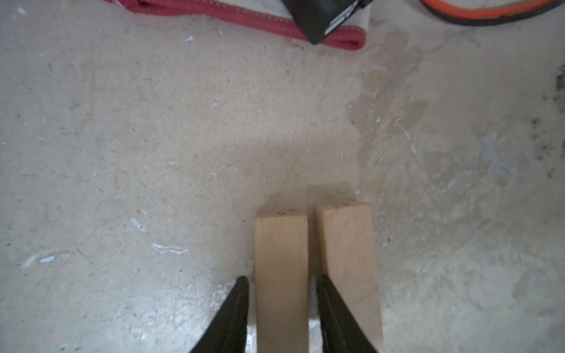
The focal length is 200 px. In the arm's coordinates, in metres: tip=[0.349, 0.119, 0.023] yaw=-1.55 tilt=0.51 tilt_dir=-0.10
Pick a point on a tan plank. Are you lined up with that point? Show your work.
Tan plank: at (281, 228)
Where the gripper would land: (279, 289)
Gap right in the picture ≈ 0.001 m
Gap up in the picture ≈ 0.028 m
Picture right, in the arm's axes = (cos(yaw), sin(yaw)) = (cos(-1.55), sin(-1.55)) = (0.021, -1.000)
Picture up, in the arm's axes = (-sin(yaw), cos(yaw)) = (1.000, 0.021)
Move = gap right × picture right + gap up × picture up = 0.001 × (0.021, -1.000) + 0.028 × (1.000, 0.021) = (0.028, 0.000) m
Target = tip + move = (0.349, 0.119) + (0.028, 0.000) = (0.377, 0.119) m
Distance to move = √(0.028² + 0.000²) = 0.028 m
Lined up (within 0.02 m)? 0.028 ≥ 0.02, so no
